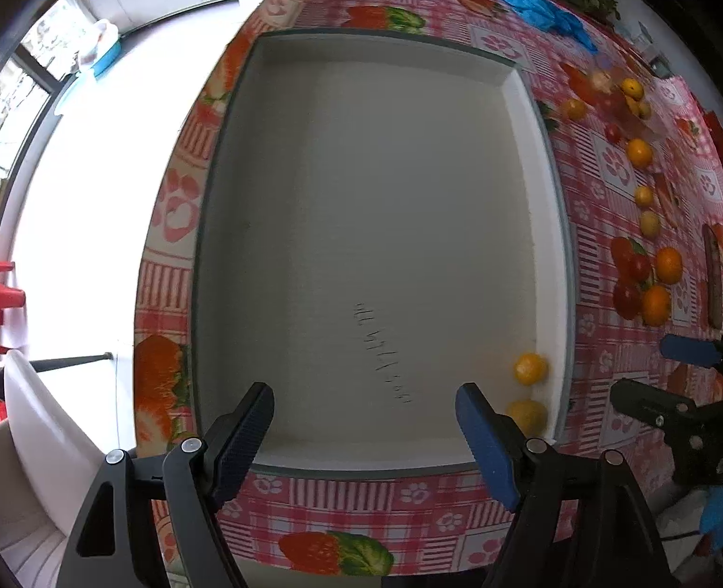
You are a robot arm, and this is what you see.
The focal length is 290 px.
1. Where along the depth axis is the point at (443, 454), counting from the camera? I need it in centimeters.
approximately 15.4 cm
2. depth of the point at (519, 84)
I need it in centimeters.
approximately 17.0 cm
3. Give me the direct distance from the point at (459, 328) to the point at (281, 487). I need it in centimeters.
approximately 15.8 cm
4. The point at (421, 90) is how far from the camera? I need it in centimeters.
approximately 19.0 cm
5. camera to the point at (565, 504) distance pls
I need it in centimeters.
approximately 16.2 cm
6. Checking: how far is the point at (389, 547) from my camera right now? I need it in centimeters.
approximately 15.5 cm
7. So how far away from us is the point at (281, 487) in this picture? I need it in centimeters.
approximately 15.9 cm
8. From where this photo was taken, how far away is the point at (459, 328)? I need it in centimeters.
approximately 17.2 cm
